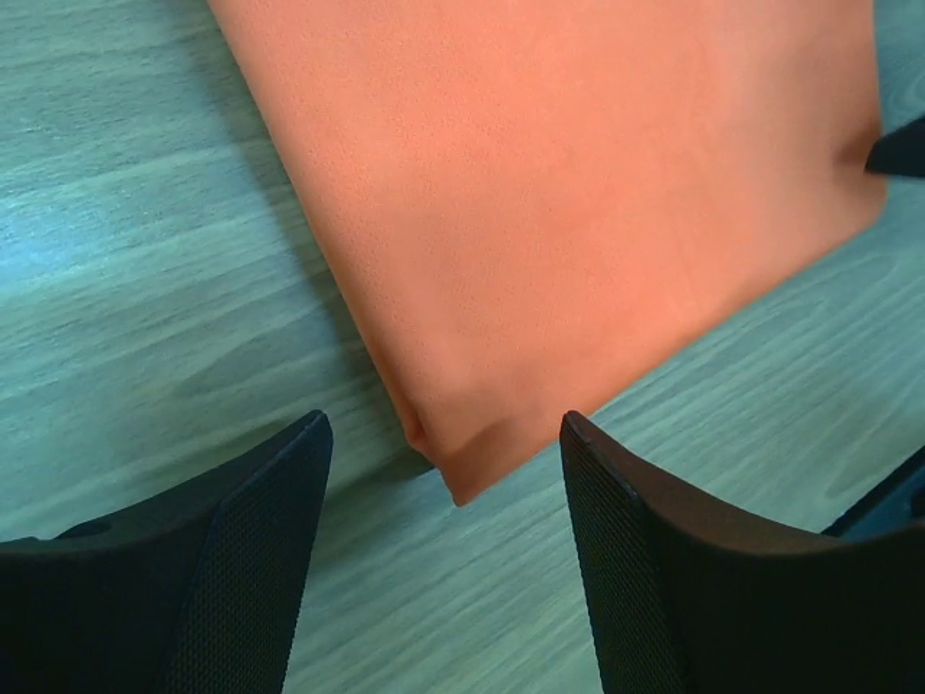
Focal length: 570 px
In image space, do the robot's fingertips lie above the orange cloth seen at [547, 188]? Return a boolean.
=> false
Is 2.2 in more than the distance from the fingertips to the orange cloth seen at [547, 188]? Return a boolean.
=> false
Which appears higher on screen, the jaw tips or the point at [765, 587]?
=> the jaw tips
